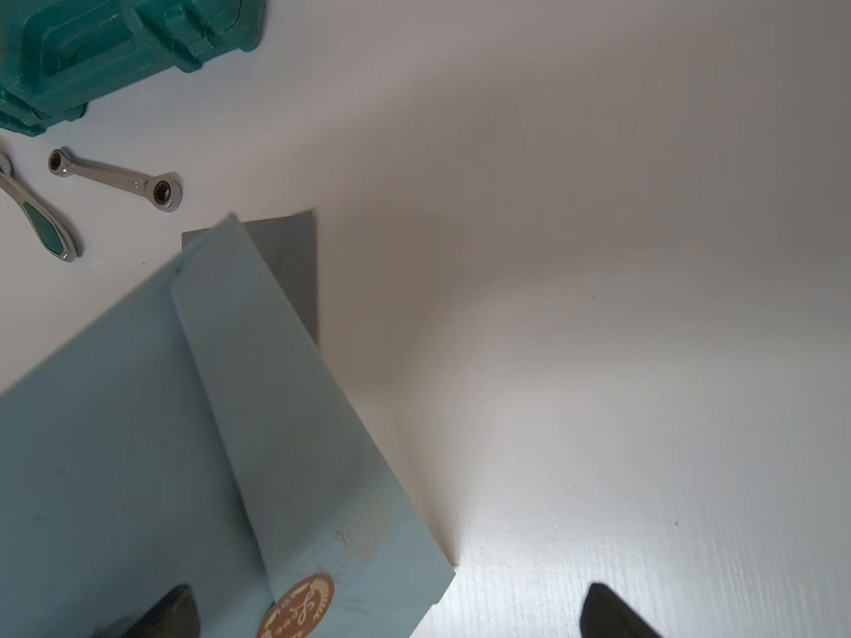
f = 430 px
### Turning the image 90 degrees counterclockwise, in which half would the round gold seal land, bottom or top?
Bottom.

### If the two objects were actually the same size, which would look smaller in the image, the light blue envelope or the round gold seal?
The round gold seal.

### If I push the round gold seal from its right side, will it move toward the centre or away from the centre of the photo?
Away from the centre.

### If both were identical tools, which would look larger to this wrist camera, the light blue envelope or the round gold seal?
The light blue envelope.

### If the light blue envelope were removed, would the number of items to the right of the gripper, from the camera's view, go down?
No.

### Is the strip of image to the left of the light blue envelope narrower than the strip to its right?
Yes.

